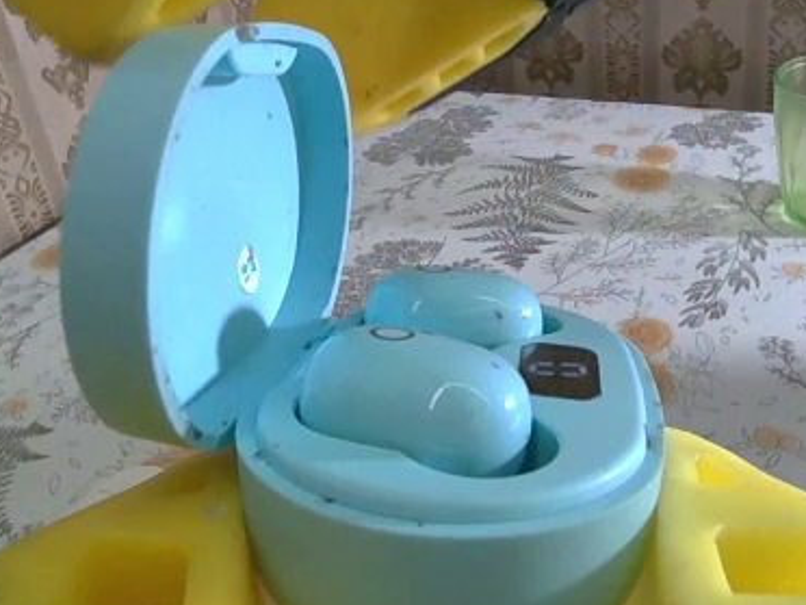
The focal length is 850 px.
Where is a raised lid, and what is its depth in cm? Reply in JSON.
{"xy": [200, 233], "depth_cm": 8.8}
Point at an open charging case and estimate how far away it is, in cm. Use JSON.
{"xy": [458, 558], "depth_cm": 6.1}
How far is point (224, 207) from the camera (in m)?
0.09
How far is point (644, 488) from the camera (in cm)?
6.9
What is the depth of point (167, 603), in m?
0.07
